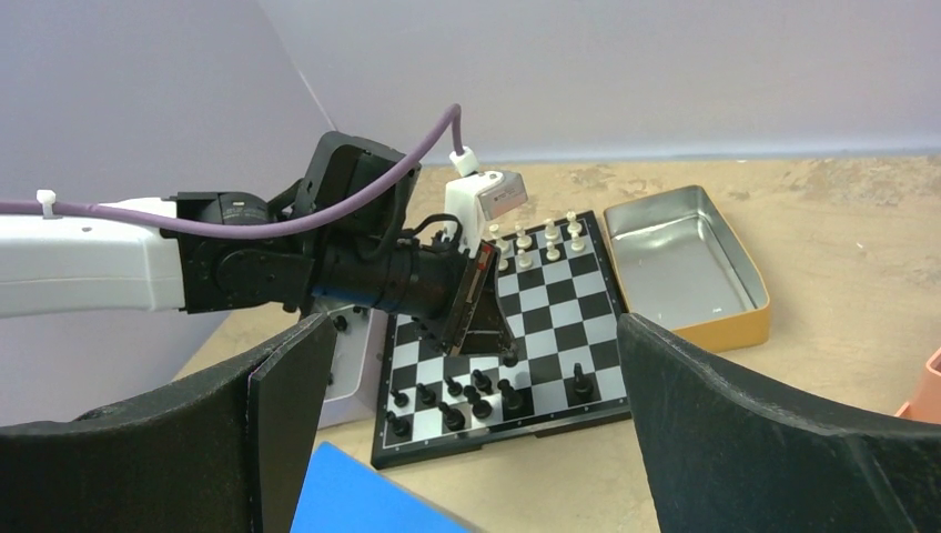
How big is the sideways gap from the hand to the metal tray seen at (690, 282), and which way?
A. 224 mm right
B. 224 mm left
-> A
How far to go forward till I'm level with the board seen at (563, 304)?
A. 468 mm
B. 322 mm
C. 222 mm
-> C
How far are the pincers' tips from the black pawn seen at (455, 421)?
A. 184 mm
B. 347 mm
-> B
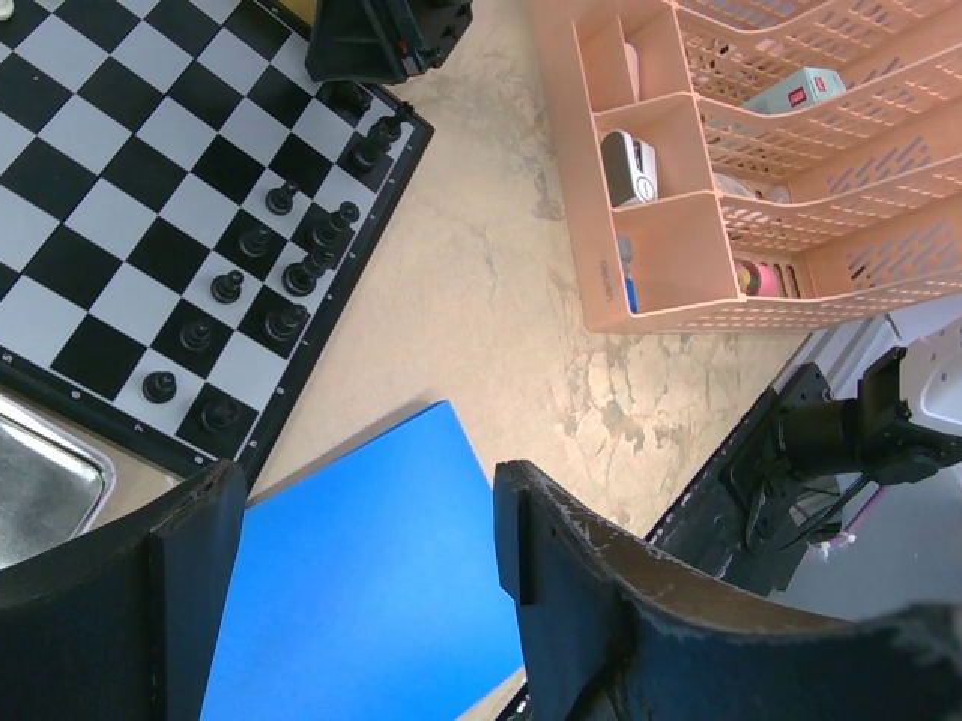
How big is the sideways gap from the hand to the board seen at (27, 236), and which way?
A. 170 mm right
B. 170 mm left
-> B
How far to go forward till I'm level with the board?
A. 111 mm
B. 163 mm
-> B
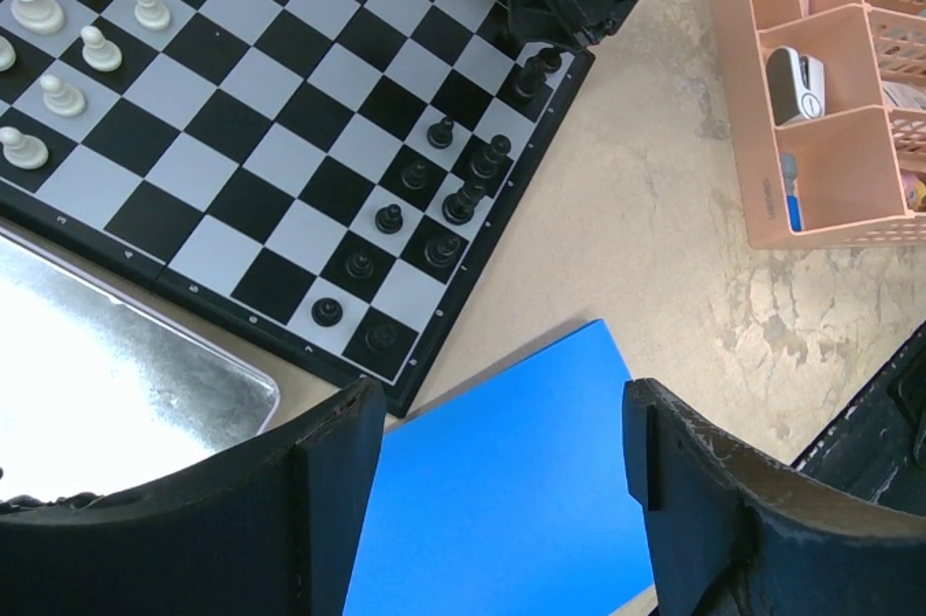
How big is the sideways gap from the hand to the pawn seen at (26, 151), and which way?
A. 229 mm left
B. 229 mm right
-> A
How far to go forward till I'm level with the board seen at (215, 181)?
A. 109 mm
B. 71 mm
C. 257 mm
D. 168 mm
-> D
